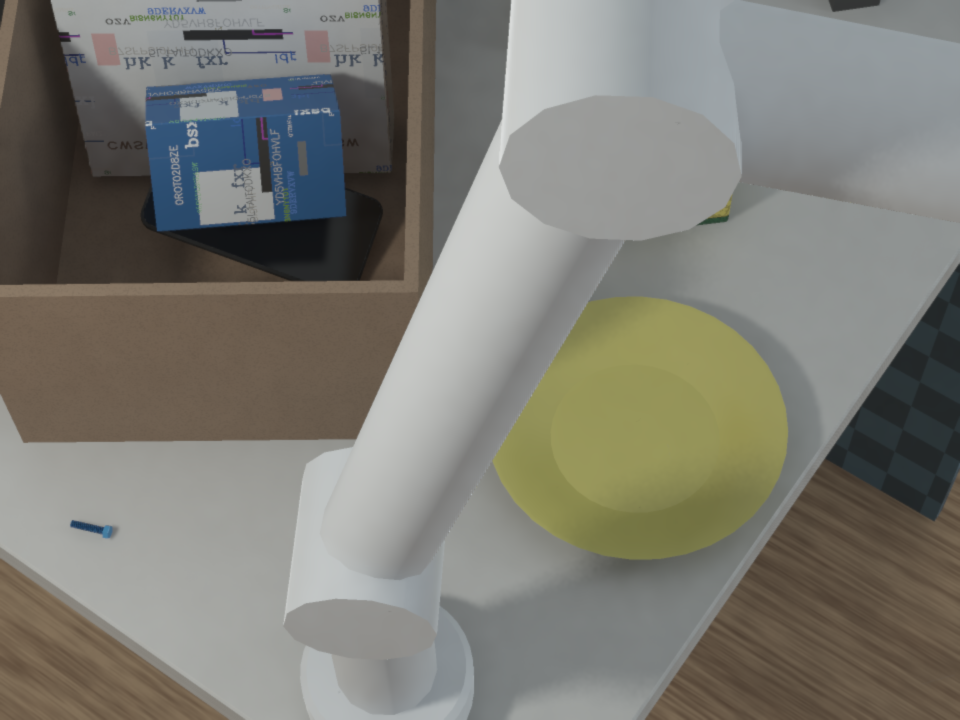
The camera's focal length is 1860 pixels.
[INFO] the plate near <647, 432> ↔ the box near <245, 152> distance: 0.31 metres
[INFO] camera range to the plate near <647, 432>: 1.18 metres
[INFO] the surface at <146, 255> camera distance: 1.26 metres
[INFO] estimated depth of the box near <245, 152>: 1.15 metres
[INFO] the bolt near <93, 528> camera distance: 1.15 metres
